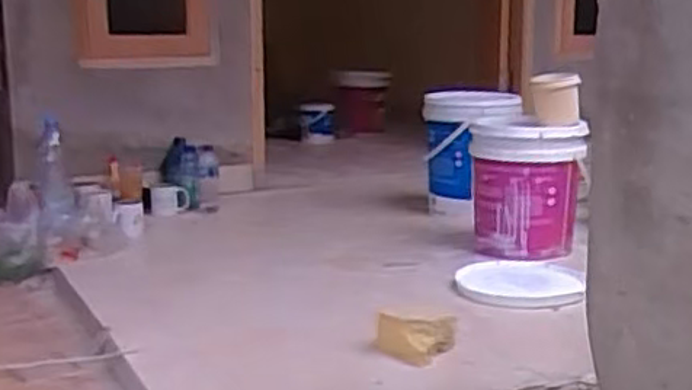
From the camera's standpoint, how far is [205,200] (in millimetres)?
2720

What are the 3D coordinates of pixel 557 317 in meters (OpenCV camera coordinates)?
(0.418, 0.243, 1.716)

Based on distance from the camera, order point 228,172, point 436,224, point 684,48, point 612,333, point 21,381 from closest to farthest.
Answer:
point 684,48, point 612,333, point 21,381, point 436,224, point 228,172

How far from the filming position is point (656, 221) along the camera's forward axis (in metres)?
0.916

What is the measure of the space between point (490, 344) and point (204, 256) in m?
0.904

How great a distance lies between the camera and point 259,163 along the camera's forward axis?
2.948 meters

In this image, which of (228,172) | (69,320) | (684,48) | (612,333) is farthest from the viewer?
(228,172)

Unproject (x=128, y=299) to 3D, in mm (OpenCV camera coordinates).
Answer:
(-465, 224, 1906)

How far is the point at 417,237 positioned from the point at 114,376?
0.981m

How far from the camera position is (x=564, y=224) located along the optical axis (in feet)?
6.731

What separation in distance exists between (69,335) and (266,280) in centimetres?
45.3

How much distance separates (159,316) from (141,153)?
1021 mm

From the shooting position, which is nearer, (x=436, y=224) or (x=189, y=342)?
(x=189, y=342)

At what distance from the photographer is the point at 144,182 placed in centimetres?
264.2

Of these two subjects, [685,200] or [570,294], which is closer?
[685,200]

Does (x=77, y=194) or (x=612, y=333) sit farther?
(x=77, y=194)

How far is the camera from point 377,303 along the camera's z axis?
1.790 meters

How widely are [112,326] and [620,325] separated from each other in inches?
42.71

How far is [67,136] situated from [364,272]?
119.5 cm

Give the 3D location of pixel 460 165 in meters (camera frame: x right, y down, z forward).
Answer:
(0.314, -0.081, 2.413)

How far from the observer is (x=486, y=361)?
152.1 cm

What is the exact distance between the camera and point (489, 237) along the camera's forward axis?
6.864 ft

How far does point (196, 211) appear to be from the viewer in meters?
2.639
